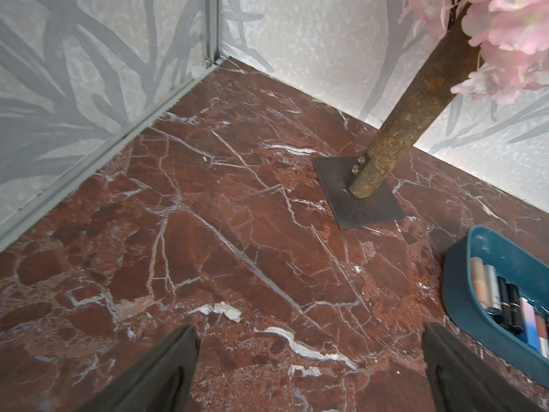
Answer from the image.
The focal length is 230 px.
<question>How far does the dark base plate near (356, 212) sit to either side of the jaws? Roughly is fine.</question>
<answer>Right by 83 mm</answer>
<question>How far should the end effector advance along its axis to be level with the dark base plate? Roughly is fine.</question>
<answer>283 mm</answer>
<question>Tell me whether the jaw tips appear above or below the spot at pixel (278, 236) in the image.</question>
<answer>Below</answer>
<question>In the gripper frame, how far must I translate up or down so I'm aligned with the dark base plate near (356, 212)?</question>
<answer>Down by 100 mm</answer>
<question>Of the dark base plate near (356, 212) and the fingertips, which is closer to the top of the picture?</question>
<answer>The dark base plate near (356, 212)</answer>
